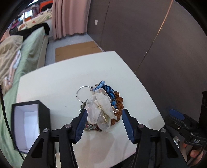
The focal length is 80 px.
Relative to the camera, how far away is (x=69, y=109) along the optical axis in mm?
183

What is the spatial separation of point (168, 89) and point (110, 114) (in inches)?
21.19

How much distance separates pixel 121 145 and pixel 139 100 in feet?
0.45

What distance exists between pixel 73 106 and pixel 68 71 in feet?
0.40

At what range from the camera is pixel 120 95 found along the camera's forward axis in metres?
0.23

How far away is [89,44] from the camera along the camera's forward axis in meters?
1.17

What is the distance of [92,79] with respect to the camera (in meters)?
0.24

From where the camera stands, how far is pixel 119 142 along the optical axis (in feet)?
0.52

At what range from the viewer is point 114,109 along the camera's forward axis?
0.17 metres

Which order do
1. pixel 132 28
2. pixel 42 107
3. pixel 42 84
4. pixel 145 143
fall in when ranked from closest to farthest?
pixel 145 143, pixel 42 107, pixel 42 84, pixel 132 28

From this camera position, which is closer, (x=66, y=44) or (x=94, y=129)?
(x=94, y=129)

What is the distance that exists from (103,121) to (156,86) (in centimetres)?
57.4

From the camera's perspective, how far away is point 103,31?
35.05 inches

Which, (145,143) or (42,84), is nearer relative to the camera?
(145,143)

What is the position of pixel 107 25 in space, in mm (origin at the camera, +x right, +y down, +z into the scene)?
(37, -839, 780)

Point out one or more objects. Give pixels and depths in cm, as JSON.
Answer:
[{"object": "desk", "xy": [58, 90], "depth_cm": 20.2}]

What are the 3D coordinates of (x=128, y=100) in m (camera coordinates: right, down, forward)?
(0.071, 0.031, 0.221)

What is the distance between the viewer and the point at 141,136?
0.06 metres
